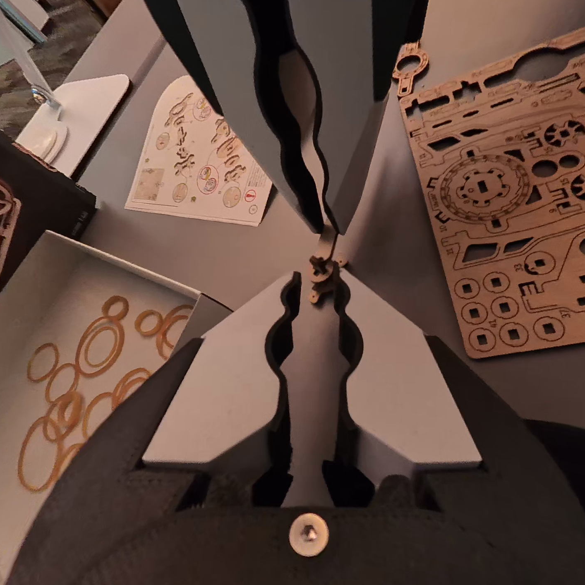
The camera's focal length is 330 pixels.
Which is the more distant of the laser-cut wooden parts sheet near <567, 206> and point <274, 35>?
I'd go with the laser-cut wooden parts sheet near <567, 206>.
